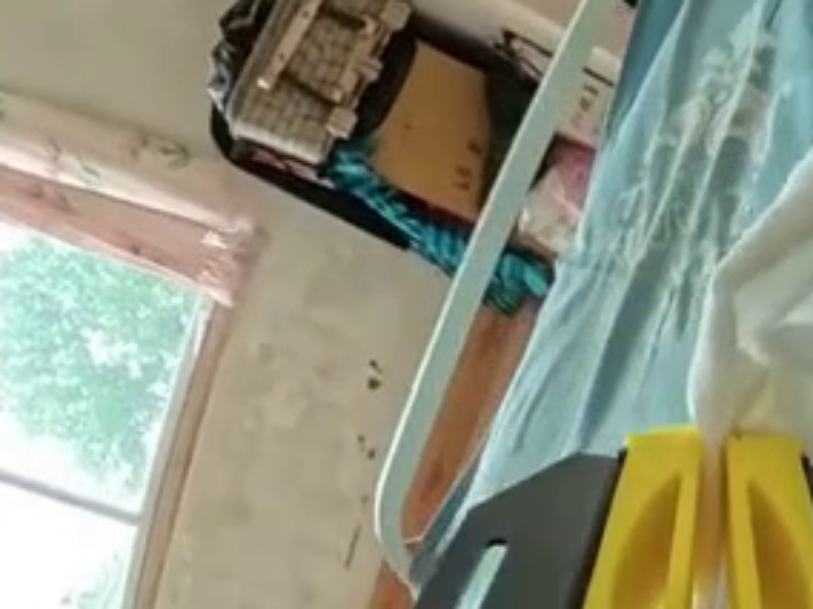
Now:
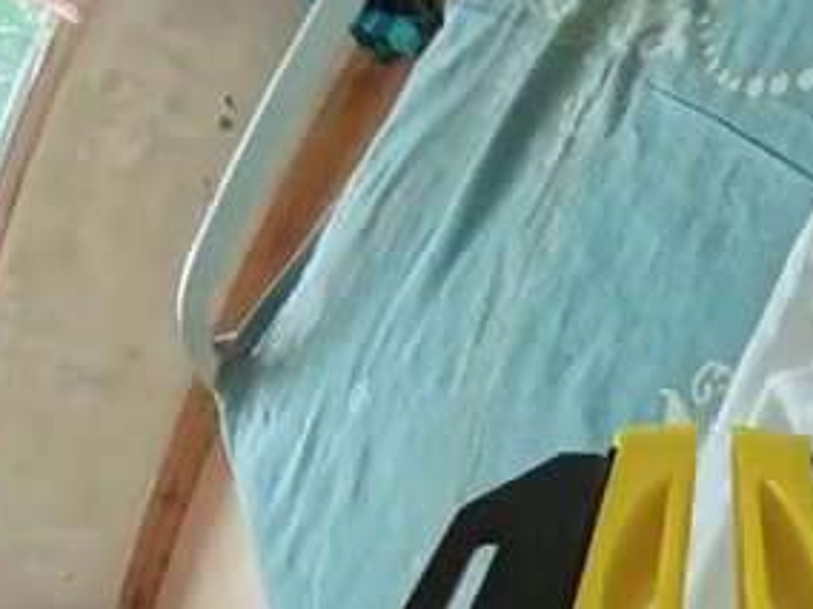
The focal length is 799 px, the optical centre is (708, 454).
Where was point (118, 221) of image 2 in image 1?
[285, 478]
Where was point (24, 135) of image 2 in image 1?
[192, 404]
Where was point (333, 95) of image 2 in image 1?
[467, 348]
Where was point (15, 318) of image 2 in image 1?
[195, 568]
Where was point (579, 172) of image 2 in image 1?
[661, 373]
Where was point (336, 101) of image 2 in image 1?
[470, 352]
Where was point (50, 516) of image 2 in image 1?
out of view
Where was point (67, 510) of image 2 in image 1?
out of view
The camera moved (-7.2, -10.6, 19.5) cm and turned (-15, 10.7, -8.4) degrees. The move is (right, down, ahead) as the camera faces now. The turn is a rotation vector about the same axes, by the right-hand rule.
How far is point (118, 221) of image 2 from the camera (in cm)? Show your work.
Same point in image 1: (285, 478)
Lens distortion: too large to triangulate
Estimated depth ≈ 284.2 cm
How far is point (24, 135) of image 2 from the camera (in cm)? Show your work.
Same point in image 1: (192, 404)
Lens distortion: too large to triangulate
Estimated depth ≈ 242.0 cm
